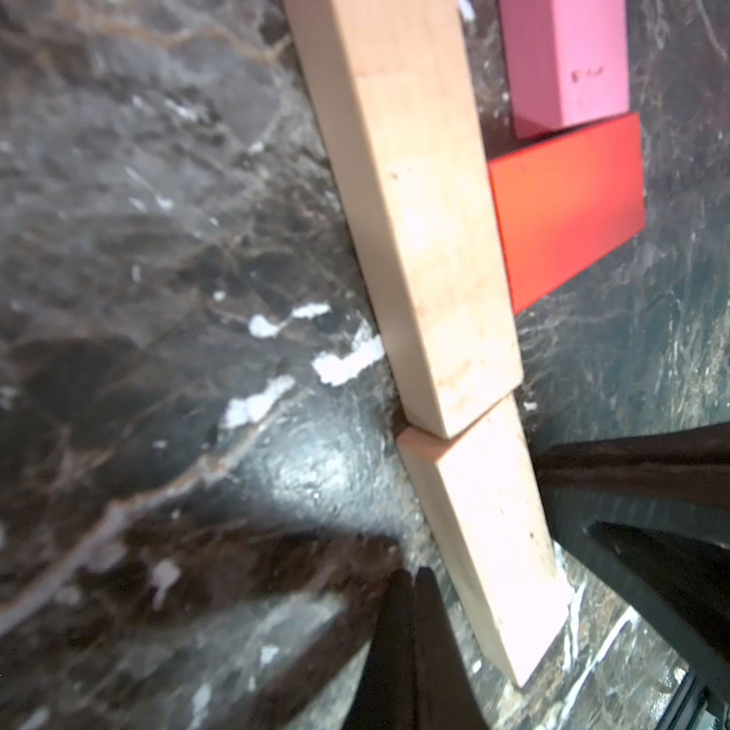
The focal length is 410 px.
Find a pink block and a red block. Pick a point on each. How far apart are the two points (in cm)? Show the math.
Pink block: at (566, 52), depth ~ 8.8 cm
Red block: at (570, 197), depth ~ 9.5 cm
Gap across the image ~ 2.7 cm
Depth gap = 9.5 - 8.8 = 0.7 cm
Straight-line distance = sqrt(gap across the image**2 + depth gap**2) = sqrt(2.7**2 + 0.7**2) = 2.8 cm
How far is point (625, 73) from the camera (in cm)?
10.3
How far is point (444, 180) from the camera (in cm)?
7.2
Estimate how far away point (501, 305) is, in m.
0.086
